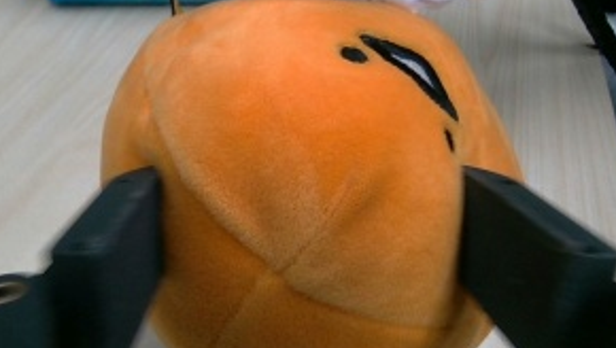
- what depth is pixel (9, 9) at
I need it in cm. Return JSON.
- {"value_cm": 27.6}
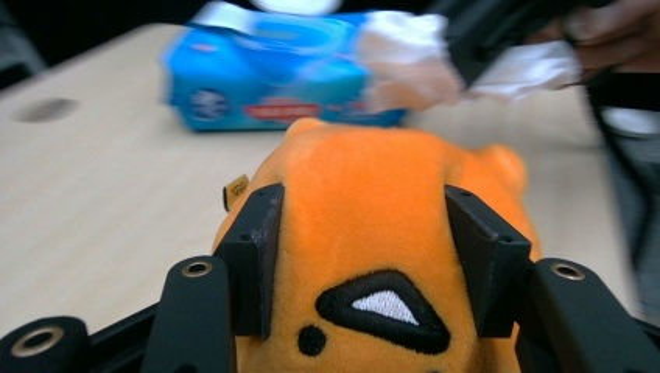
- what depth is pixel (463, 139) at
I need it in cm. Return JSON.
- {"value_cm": 28.5}
